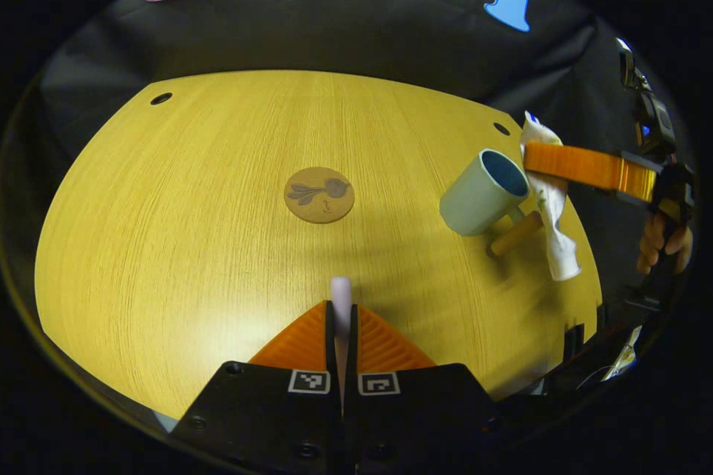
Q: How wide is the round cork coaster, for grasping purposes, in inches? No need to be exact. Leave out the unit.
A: 3
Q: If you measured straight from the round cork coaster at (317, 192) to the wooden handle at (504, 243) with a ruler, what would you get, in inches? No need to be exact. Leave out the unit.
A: 9
